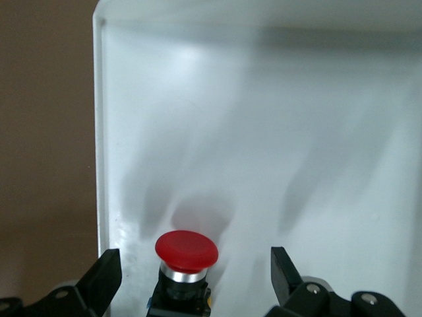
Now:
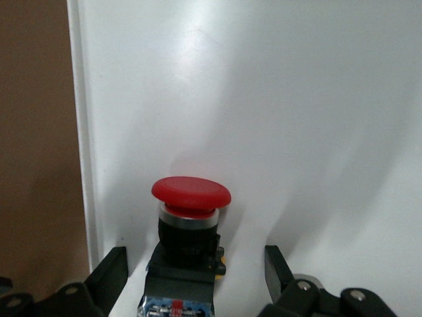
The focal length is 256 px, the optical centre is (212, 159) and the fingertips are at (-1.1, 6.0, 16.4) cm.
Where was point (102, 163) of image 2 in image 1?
[114, 214]
